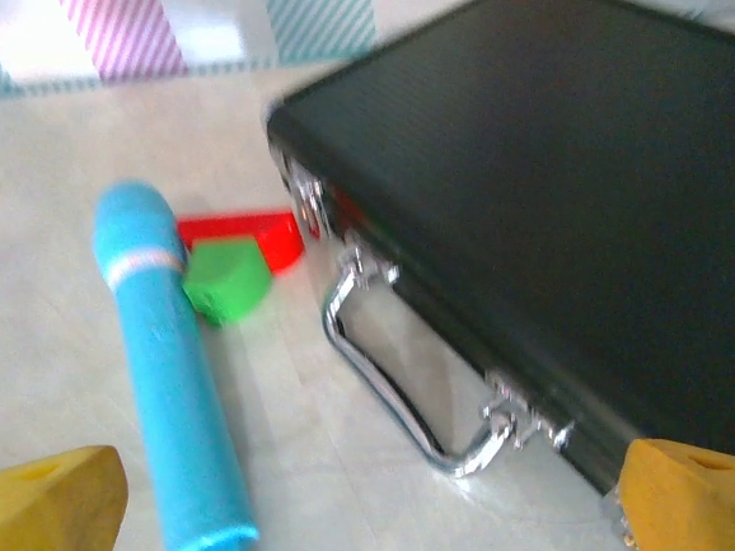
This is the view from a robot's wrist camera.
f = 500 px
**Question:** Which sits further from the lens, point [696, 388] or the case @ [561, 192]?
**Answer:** the case @ [561, 192]

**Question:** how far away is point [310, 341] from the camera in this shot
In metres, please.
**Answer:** 0.242 m

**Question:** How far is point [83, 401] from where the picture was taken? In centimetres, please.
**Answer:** 23.9 cm

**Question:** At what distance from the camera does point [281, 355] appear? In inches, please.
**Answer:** 9.4 in

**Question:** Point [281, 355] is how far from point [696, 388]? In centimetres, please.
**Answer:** 16.7 cm

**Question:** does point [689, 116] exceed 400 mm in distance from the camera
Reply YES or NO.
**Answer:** NO

